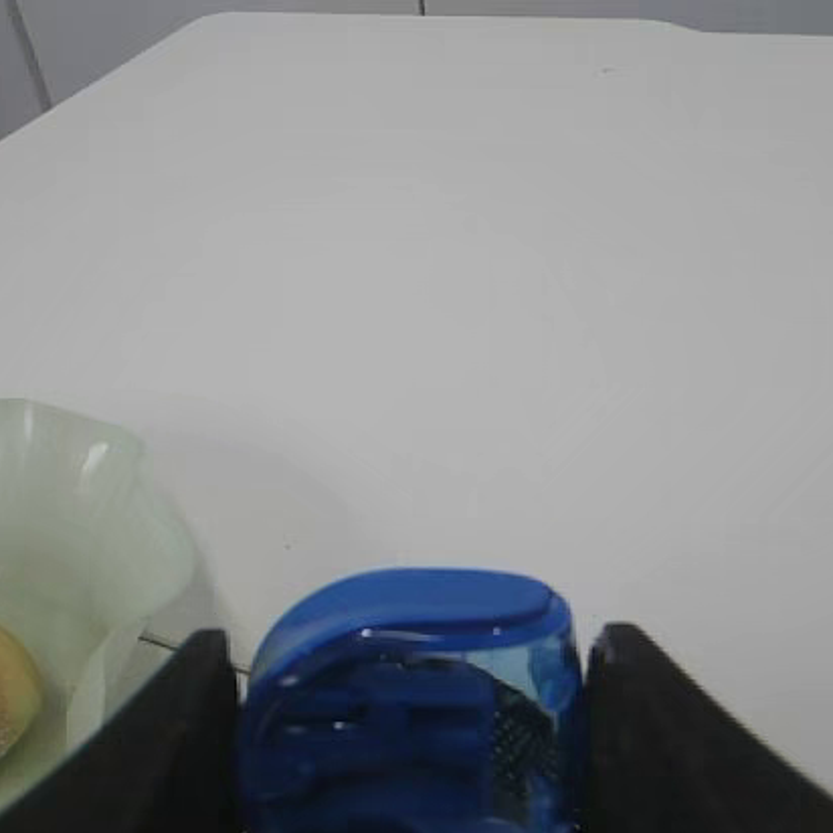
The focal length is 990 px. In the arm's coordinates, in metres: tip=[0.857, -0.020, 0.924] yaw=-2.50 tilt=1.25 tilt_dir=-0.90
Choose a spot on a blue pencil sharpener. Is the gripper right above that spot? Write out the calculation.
Blue pencil sharpener: at (409, 759)
Where the gripper would land: below the picture
Gap right in the picture ≈ 0.000 m
Gap up in the picture ≈ -0.012 m (measured in the arm's xy plane; from this camera angle, the point appears above the landing spot)
Picture right, in the arm's axes = (cos(yaw), sin(yaw)) = (cos(-2.50), sin(-2.50)) = (-0.801, -0.598)
Picture up, in the arm's axes = (-sin(yaw), cos(yaw)) = (0.598, -0.801)
Move = gap right * picture right + gap up * picture up = 0.000 * (-0.801, -0.598) + (-0.012) * (0.598, -0.801) = (-0.007, 0.010) m
New position = tip + move = (0.857, -0.020) + (-0.007, 0.010) = (0.850, -0.010) m
Length of the move = sqrt((-0.007)^2 + 0.010^2) = 0.012 m
Lined up (within 0.02 m)? 0.012 < 0.02, so yes
